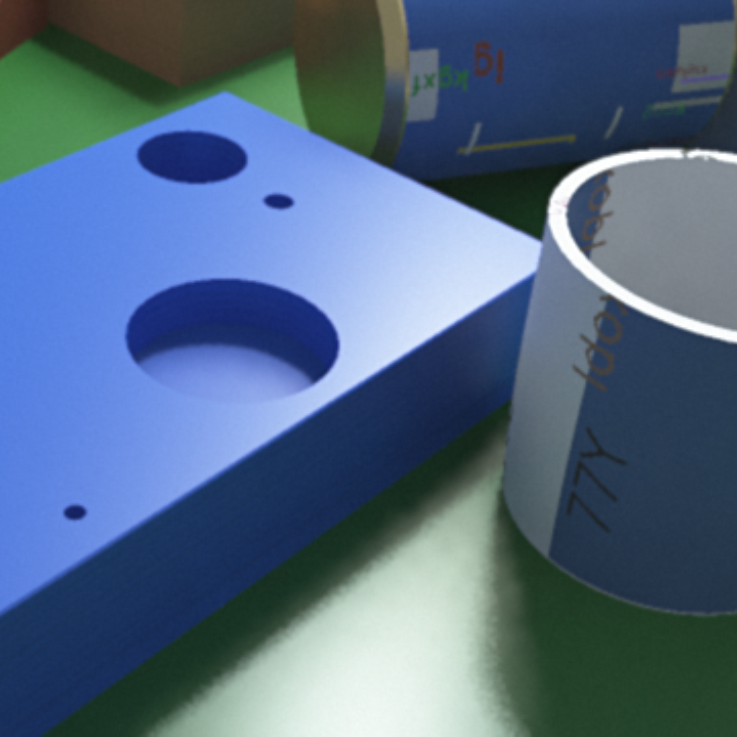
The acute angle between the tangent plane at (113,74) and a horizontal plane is 0°.
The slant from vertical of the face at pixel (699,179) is 0°.
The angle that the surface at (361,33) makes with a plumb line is 0°.
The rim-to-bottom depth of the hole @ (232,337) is 12 millimeters.
